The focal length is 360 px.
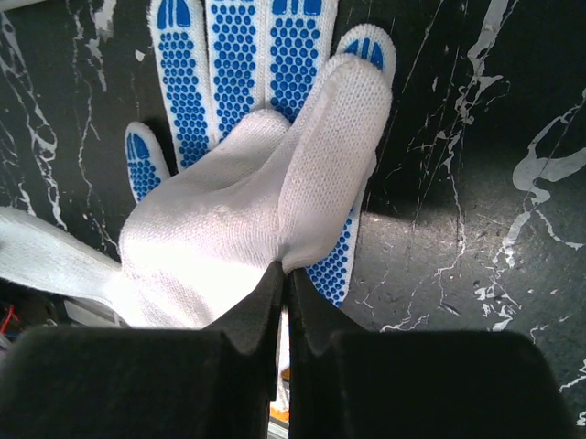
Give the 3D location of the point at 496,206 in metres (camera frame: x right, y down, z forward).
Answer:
(0.082, -0.007, 0.144)

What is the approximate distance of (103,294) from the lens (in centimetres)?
18.4

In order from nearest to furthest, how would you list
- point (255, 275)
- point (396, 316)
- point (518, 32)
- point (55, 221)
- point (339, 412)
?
point (339, 412), point (518, 32), point (255, 275), point (396, 316), point (55, 221)

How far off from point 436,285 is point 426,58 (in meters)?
0.100

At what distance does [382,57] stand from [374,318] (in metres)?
0.129

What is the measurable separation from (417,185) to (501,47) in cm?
5.7

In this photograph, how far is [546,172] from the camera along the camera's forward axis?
132 millimetres

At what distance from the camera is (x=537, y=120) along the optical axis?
0.126m

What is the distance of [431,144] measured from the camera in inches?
5.66

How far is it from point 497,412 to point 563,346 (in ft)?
0.560

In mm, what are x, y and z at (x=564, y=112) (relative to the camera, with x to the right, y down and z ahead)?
(93, -38, 122)

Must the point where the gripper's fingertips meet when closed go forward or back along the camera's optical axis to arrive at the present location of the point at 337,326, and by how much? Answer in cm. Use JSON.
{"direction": "back", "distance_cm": 6.9}

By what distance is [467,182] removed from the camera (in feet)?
0.474

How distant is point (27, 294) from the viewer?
32.8 cm

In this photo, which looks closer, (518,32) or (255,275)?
(518,32)

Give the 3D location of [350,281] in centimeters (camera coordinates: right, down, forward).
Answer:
(3.0, 3.0, 18.8)

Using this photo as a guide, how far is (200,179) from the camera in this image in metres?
0.169

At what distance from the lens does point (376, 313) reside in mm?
191

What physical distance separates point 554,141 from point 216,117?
13.9cm

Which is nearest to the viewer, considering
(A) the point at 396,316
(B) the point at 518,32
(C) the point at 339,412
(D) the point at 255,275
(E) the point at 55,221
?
(C) the point at 339,412

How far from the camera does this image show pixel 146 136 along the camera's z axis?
189mm

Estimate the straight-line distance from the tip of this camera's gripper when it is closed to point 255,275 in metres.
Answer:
0.015

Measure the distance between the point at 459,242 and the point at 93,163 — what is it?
21.9cm

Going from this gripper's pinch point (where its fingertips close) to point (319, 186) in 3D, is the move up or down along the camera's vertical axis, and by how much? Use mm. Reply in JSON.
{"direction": "up", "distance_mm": 33}

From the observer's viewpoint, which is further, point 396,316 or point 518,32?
point 396,316

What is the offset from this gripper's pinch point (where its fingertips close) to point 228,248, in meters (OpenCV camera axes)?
(-0.025, -0.009, 0.001)
